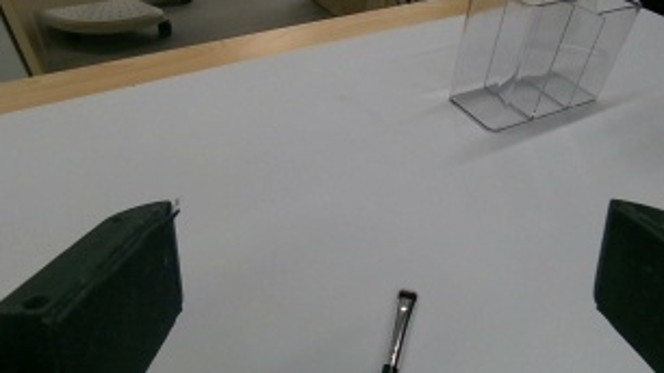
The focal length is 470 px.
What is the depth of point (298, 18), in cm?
198.4
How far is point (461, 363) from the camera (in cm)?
22.6
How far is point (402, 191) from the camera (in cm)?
31.6
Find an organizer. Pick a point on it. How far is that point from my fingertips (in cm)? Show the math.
Where the fingertips would meet: pixel (379, 224), depth ≈ 11.4 cm
Organizer: pixel (547, 24), depth ≈ 32.1 cm
Ahead = object depth − fingertip depth = 32.1 − 11.4 = 20.7 cm
Right of the fingertips ≈ 13.3 cm
Down from the fingertips ≈ -12.3 cm
Total distance = √(ahead² + right² + down²) = √(20.7² + 13.3² + (-12.3)²) = 27.5 cm
